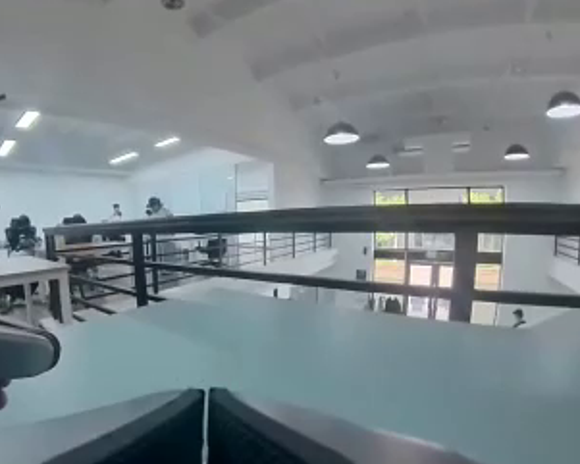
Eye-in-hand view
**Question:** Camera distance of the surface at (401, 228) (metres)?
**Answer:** 0.88 m

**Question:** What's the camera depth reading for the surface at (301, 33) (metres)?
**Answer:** 3.94 m

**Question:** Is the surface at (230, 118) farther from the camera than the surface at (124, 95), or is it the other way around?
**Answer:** the surface at (230, 118)

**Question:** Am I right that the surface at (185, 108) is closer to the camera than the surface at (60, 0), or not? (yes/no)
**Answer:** no

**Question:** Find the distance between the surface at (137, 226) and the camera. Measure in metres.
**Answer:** 1.44 m

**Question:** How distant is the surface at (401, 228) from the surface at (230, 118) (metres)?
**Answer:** 4.27 m

